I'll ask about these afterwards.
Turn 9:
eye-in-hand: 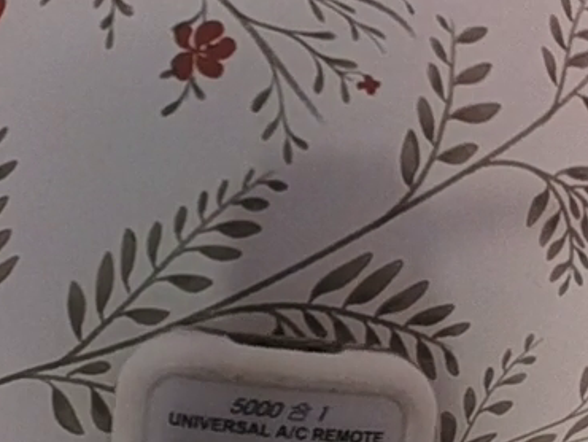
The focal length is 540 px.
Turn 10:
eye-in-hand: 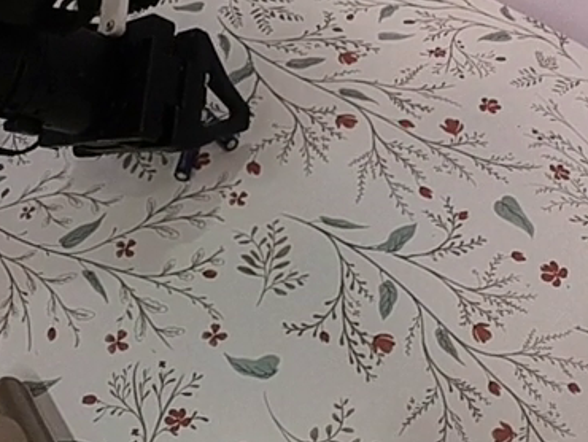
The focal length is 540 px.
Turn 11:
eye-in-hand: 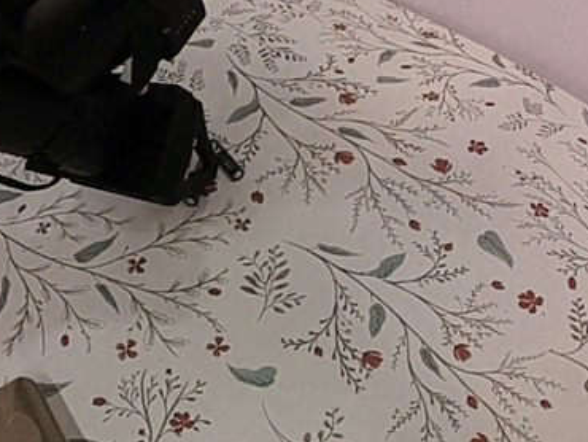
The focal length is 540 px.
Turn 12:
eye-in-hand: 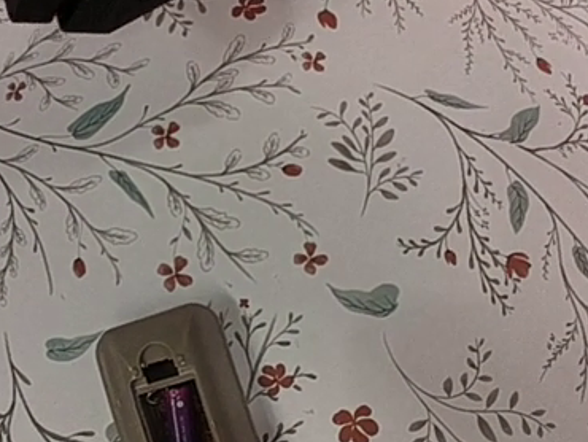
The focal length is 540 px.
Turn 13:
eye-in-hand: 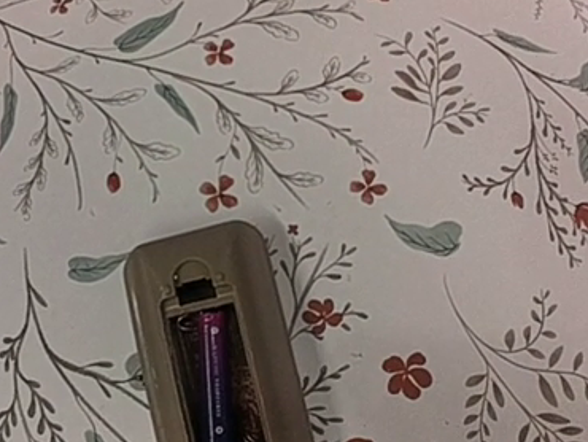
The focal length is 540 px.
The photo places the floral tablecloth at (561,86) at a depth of 21 cm.
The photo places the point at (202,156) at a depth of 20 cm.
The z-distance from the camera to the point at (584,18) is 22 cm.
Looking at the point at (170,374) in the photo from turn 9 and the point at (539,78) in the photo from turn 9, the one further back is the point at (539,78) in the photo from turn 9.
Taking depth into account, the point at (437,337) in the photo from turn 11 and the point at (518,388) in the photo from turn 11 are 6 cm apart.
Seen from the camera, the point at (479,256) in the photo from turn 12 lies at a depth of 22 cm.
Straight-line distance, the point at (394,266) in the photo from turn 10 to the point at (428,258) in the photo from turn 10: 2 cm.
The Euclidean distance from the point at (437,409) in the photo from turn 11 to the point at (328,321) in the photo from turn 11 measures 8 cm.
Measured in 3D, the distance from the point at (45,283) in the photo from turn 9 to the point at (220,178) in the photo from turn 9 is 4 cm.
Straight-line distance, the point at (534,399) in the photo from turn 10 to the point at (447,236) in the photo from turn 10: 11 cm.
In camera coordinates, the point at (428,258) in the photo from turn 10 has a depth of 30 cm.
